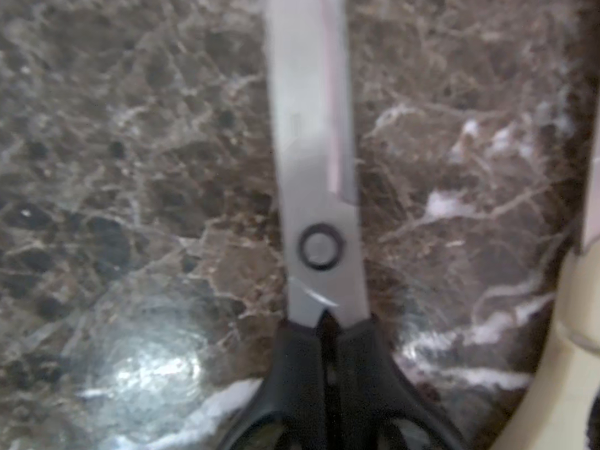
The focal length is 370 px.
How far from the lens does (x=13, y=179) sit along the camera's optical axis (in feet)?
0.277

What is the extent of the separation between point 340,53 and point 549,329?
8.2cm

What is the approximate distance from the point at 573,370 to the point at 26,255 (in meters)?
0.128

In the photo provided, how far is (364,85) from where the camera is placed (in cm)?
8.1

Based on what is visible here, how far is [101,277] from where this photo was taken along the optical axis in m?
0.088

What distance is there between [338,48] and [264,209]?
36 millimetres

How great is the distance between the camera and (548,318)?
9.0cm

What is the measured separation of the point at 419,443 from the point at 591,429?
0.169 feet

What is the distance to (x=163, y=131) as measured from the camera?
82 mm

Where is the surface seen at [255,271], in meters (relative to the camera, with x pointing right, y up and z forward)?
(-0.010, -0.010, 0.088)

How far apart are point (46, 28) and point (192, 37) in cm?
2.8

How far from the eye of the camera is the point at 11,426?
94 mm

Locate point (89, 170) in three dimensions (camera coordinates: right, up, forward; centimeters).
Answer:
(-4.4, 1.1, 8.4)

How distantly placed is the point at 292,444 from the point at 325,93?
0.072 metres

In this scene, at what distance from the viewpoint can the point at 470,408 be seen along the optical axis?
9.4 cm

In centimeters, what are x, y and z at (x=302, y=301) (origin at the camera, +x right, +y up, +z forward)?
(0.1, -1.6, 8.0)

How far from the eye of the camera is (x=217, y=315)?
0.089 metres

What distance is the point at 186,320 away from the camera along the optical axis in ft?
0.294
